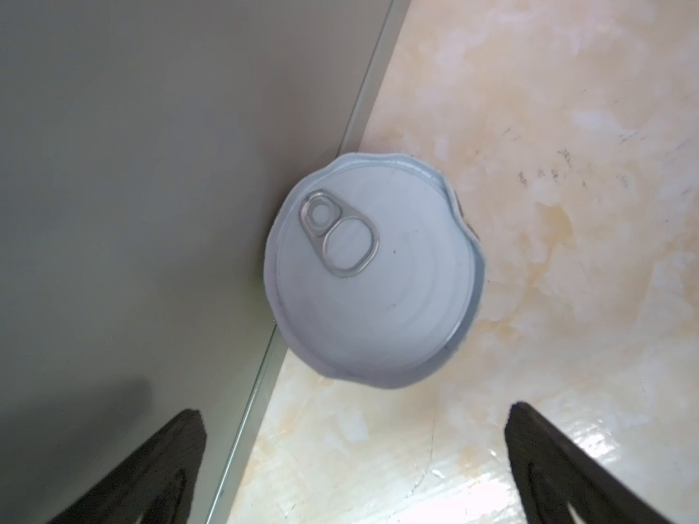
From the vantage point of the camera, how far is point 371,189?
0.109 m

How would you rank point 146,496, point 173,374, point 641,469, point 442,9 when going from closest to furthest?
1. point 146,496
2. point 173,374
3. point 641,469
4. point 442,9

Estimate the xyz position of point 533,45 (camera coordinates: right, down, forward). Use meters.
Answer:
(0.097, -0.107, 0.157)

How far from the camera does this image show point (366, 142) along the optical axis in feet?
0.569

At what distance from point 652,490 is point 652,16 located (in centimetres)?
20.3

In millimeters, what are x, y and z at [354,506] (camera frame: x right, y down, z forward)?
(3, 111, 160)

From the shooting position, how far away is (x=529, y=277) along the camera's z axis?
0.150m

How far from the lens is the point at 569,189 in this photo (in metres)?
0.149

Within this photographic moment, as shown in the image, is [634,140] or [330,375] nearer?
[330,375]

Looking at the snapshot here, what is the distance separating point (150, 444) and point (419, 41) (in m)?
0.205

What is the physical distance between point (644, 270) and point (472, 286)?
0.333 feet

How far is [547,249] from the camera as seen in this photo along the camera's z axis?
149mm

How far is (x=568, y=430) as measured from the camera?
0.465 feet

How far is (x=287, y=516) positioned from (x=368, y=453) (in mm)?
52

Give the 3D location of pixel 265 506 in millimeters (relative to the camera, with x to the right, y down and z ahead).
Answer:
(-43, 117, 170)

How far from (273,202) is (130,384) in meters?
0.066

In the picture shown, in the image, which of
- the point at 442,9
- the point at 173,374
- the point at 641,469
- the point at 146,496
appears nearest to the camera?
the point at 146,496

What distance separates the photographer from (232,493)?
17.0cm

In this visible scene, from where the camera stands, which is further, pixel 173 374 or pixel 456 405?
pixel 456 405

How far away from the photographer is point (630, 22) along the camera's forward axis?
0.484 ft

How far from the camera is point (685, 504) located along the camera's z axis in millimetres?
131

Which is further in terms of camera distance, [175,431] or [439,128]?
[439,128]

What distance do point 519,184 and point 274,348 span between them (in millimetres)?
145
